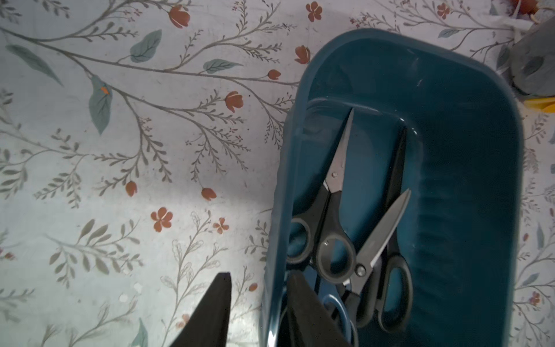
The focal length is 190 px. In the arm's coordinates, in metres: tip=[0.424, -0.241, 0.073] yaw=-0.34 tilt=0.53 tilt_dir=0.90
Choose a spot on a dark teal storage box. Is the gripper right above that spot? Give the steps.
Dark teal storage box: pixel (403, 81)
Going straight down, the gripper lands at: (250, 240)
Error right in the image: about 0.119 m
Error up in the image: about 0.120 m
Image right, in the arm's axes = (cos(yaw), sin(yaw)) = (cos(-0.34), sin(-0.34)) = (0.943, -0.333)
Image up, in the arm's axes = (-sin(yaw), cos(yaw)) = (0.333, 0.943)
Move = error right * image right + error up * image up = 0.119 * (0.943, -0.333) + 0.120 * (0.333, 0.943) = (0.152, 0.074) m
Goal = tip + move = (0.424, -0.241) + (0.152, 0.074) = (0.576, -0.167) m
Distance to move = sqrt(0.152^2 + 0.074^2) = 0.169 m
Lined up (within 0.02 m)? 0.169 >= 0.02, so no
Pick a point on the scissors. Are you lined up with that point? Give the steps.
Scissors: pixel (388, 259)
Going straight down, the gripper lands at: (250, 240)
Error right in the image: about 0.121 m
Error up in the image: about -0.020 m
Image right, in the arm's axes = (cos(yaw), sin(yaw)) = (cos(-0.34), sin(-0.34)) = (0.943, -0.333)
Image up, in the arm's axes = (-sin(yaw), cos(yaw)) = (0.333, 0.943)
Move = error right * image right + error up * image up = 0.121 * (0.943, -0.333) + (-0.020) * (0.333, 0.943) = (0.107, -0.059) m
Goal = tip + move = (0.424, -0.241) + (0.107, -0.059) = (0.531, -0.300) m
Distance to move = sqrt(0.107^2 + (-0.059)^2) = 0.122 m
Lined up (within 0.02 m)? 0.122 >= 0.02, so no
